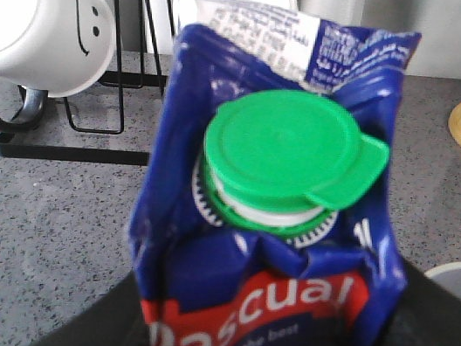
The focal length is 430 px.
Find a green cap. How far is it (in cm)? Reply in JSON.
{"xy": [288, 151], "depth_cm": 7.3}
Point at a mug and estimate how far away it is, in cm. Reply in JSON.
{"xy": [57, 39], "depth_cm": 25.7}
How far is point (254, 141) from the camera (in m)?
0.074
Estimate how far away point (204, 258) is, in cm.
7.1
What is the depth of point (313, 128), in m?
0.076
